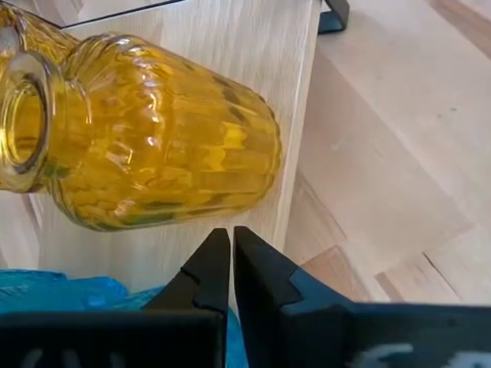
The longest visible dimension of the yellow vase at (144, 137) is 10cm.
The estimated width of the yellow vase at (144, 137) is 5cm.
